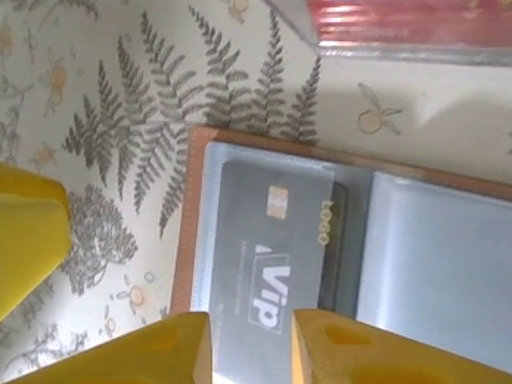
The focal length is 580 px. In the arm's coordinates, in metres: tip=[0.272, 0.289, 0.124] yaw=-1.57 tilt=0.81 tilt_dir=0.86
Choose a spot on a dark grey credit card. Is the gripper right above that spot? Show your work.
Dark grey credit card: pixel (278, 216)
Spot straight below the gripper: (457, 250)
Gap right in the image ≈ -0.063 m
Gap up in the image ≈ 0.007 m
Image right, in the arm's axes = (cos(yaw), sin(yaw)) = (cos(-1.57), sin(-1.57)) = (0.001, -1.000)
Image up, in the arm's axes = (-sin(yaw), cos(yaw)) = (1.000, 0.001)
Move = gap right * image right + gap up * image up = -0.063 * (0.001, -1.000) + 0.007 * (1.000, 0.001) = (0.007, 0.063) m
Goal = tip + move = (0.272, 0.289) + (0.007, 0.063) = (0.279, 0.352) m
Length of the move = sqrt(0.007^2 + 0.063^2) = 0.063 m
Lined up (within 0.02 m)? 0.063 >= 0.02, so no
